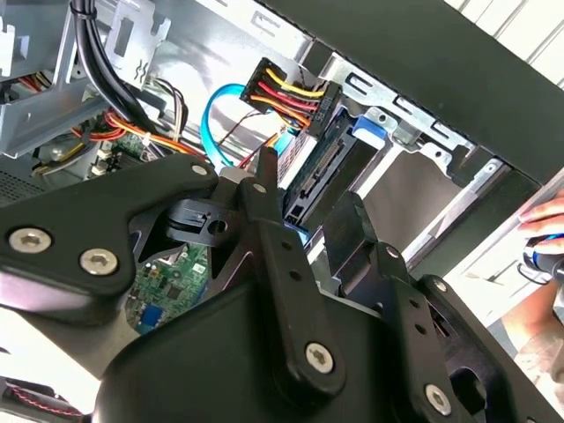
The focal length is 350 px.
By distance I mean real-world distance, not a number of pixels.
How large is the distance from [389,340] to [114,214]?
7.1 centimetres

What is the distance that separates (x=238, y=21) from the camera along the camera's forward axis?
0.141m

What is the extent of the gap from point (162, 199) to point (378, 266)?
0.069 m

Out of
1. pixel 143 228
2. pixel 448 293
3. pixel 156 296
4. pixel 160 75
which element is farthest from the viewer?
pixel 156 296

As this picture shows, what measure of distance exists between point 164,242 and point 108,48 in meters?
0.214

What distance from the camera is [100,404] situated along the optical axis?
5.2 centimetres

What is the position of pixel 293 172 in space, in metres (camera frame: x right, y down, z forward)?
(0.007, -0.021, 0.199)

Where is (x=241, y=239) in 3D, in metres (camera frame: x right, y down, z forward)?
(-0.012, 0.009, 0.101)

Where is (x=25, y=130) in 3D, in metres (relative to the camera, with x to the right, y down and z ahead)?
(-0.154, -0.047, 0.207)

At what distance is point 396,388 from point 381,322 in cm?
2.2

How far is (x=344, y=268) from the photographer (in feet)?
0.428

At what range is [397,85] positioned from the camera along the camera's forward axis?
0.147 metres

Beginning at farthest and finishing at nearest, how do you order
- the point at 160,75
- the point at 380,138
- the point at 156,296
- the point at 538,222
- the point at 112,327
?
the point at 156,296, the point at 538,222, the point at 160,75, the point at 380,138, the point at 112,327

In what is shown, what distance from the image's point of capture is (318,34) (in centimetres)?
14.0

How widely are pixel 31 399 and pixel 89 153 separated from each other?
0.235 meters

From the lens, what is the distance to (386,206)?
293 mm

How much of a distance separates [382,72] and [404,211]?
13.6 centimetres

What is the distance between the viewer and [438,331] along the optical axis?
111mm

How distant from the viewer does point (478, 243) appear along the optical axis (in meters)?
0.185

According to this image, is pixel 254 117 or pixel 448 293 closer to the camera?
pixel 448 293

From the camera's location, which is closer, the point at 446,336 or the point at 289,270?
the point at 289,270

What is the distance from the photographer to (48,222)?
0.069 meters
